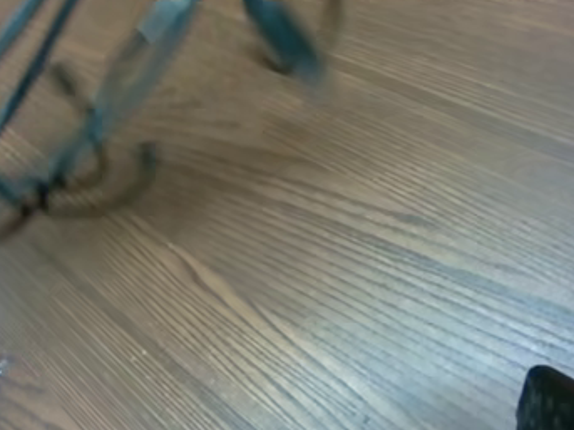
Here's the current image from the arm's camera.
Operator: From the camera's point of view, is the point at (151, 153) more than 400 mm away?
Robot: yes
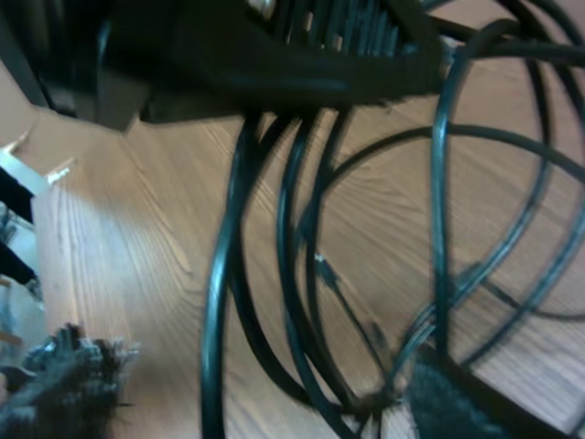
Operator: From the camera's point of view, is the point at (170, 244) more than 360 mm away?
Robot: yes
